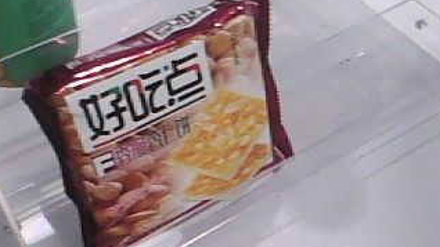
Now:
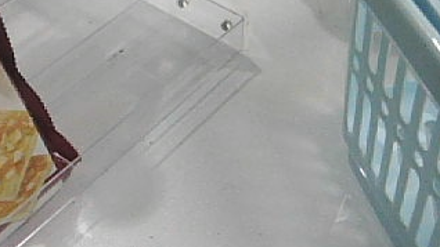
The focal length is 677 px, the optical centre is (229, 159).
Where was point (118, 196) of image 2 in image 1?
[321, 200]
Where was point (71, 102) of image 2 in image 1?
[291, 99]
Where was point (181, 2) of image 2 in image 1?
[420, 23]
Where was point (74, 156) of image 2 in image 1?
[289, 153]
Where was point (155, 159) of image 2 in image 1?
[363, 173]
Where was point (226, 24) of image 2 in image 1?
out of view
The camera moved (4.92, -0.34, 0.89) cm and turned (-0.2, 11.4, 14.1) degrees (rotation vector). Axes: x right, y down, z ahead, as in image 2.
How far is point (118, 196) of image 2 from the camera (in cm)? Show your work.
In image 1: (321, 200)
Lens distortion: small
With the camera's turn undone = (321, 200) rotated by (0.2, -11.4, -14.1) degrees = (194, 190)
Disparity in x = 194 - 118 = 76 px
Pixels from centre = 194 - 229 = -35 px
Depth = (focal length * move right - pixels from centre * move ahead) / disparity = (677 * 4.92 - (-35) * 0.89) / 76 = (3330.84 - (-31.15)) / 76 = 3361.99 / 76 = 44.2 cm
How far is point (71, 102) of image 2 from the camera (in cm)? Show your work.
In image 1: (291, 99)
Lens distortion: small
With the camera's turn undone = (291, 99) rotated by (0.2, -11.4, -14.1) degrees = (140, 100)
Disparity in x = 140 - 71 = 69 px
Pixels from centre = 140 - 229 = -89 px
Depth = (focal length * move right - pixels from centre * move ahead) / disparity = (677 * 4.92 - (-89) * 0.89) / 69 = (3330.84 - (-79.21)) / 69 = 3410.05 / 69 = 49.4 cm
